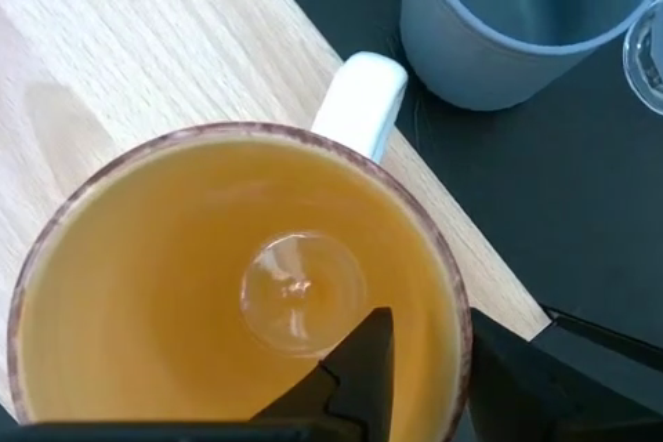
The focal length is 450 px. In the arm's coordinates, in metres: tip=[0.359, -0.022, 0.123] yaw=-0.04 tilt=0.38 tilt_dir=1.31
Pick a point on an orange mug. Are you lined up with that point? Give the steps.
Orange mug: pixel (217, 276)
Spot straight below the gripper: (427, 330)
Error right in the image ≈ -0.064 m
Error up in the image ≈ 0.011 m
Image right, in the arm's axes = (cos(yaw), sin(yaw)) = (cos(-0.04), sin(-0.04)) = (0.999, -0.040)
Image up, in the arm's axes = (-sin(yaw), cos(yaw)) = (0.040, 0.999)
Move = error right · image right + error up · image up = -0.064 · (0.999, -0.040) + 0.011 · (0.040, 0.999) = (-0.063, 0.014) m
New position = tip + move = (0.359, -0.022) + (-0.063, 0.014) = (0.296, -0.008) m
Distance to move = √((-0.063)² + 0.014²) = 0.065 m
Lined up (within 0.02 m)? 0.065 ≥ 0.02, so no
